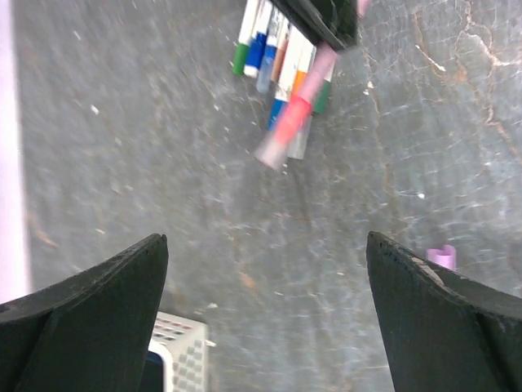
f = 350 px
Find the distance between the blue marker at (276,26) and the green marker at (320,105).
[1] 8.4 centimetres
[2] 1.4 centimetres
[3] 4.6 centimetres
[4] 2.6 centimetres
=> 1
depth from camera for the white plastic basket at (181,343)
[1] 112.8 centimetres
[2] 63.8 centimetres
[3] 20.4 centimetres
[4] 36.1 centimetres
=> 4
